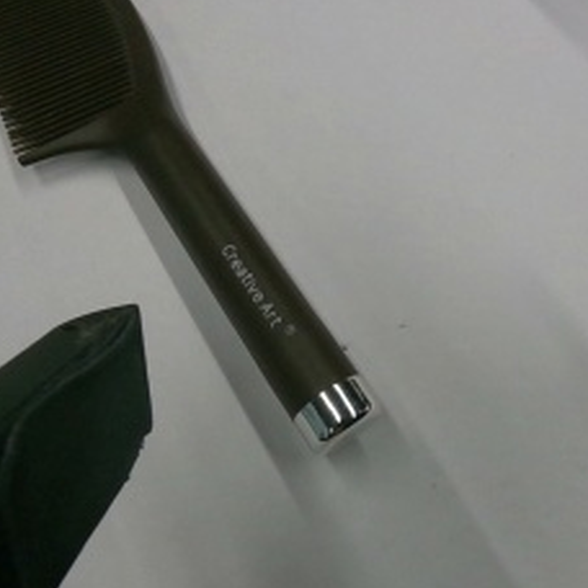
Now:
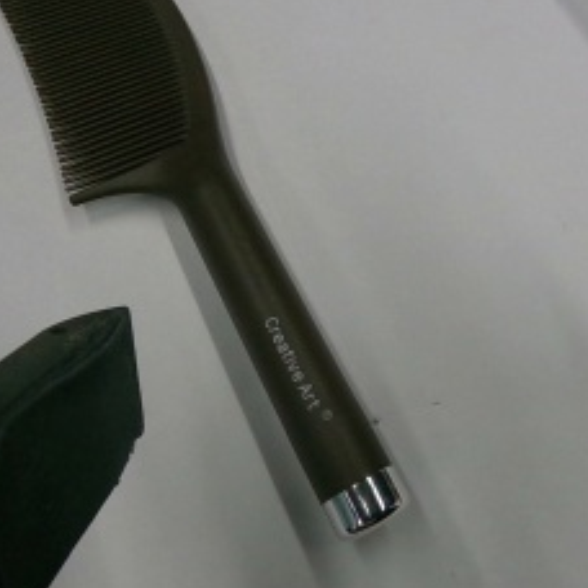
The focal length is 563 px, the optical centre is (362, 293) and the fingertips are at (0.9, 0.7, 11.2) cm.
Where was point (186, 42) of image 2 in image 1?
[126, 8]
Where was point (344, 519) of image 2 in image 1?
[315, 429]
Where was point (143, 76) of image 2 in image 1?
[84, 42]
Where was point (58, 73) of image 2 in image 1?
out of view
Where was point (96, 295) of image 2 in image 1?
[53, 254]
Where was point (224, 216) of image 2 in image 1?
[174, 160]
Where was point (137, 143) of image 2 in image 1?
[83, 103]
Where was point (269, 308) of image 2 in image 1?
[225, 237]
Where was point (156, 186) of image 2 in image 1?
[104, 142]
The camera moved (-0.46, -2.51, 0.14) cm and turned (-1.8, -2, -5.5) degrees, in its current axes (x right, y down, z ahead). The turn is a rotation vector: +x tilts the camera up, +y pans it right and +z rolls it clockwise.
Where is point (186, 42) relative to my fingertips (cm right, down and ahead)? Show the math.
Same point in image 1: (126, 8)
Lens distortion: small
With the camera's turn undone = (126, 8) rotated by (1.8, 2, 5.5) degrees = (174, -31)
Parallax in y = -31 - 42 = -73 px
Pixels from centre = -31 - 293 = -324 px
Depth = (focal length × move down - pixels from centre × move ahead) / parallax = (563 × (-2.51) - (-324) × 0.14) / (-73) = (-1413.13 - (-45.36)) / (-73) = -1367.77 / (-73) = 18.7 cm
Right of the camera = (x - centre x) × depth / focal length = (186 - 362) × 18.7 / 563 = -5.8 cm
Down from the camera = (y - centre y) × depth / focal length = (42 - 293) × 18.7 / 563 = -8.3 cm
From the fingertips = (right, down, depth) - fingertips = (-5.8, -8.3, 18.7) - (0.9, 0.7, 11.2) = (-6.7, -9.0, 7.5) cm
Between the fingers? no
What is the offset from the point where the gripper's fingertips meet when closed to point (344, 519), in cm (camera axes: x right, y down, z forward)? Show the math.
Same point in image 1: (315, 429)
Lens distortion: small
With the camera's turn undone = (315, 429) rotated by (1.8, 2, 5.5) degrees = (323, 406)
Parallax in y = 406 - 519 = -113 px
Pixels from centre = 406 - 293 = 113 px
Depth = (focal length × move down - pixels from centre × move ahead) / parallax = (563 × (-2.51) - 113 × 0.14) / (-113) = (-1413.13 - 15.82) / (-113) = -1428.95 / (-113) = 12.6 cm
Right of the camera = (x - centre x) × depth / focal length = (344 - 362) × 12.6 / 563 = -0.4 cm
Down from the camera = (y - centre y) × depth / focal length = (519 - 293) × 12.6 / 563 = 5.1 cm
From the fingertips = (right, down, depth) - fingertips = (-0.4, 5.1, 12.6) - (0.9, 0.7, 11.2) = (-1.3, 4.4, 1.4) cm
Between the fingers? no
